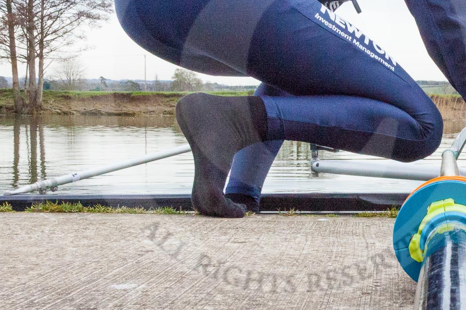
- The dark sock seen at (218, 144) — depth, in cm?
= 148
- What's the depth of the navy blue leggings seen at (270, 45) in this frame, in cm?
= 140
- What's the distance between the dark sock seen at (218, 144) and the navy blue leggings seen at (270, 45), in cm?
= 23
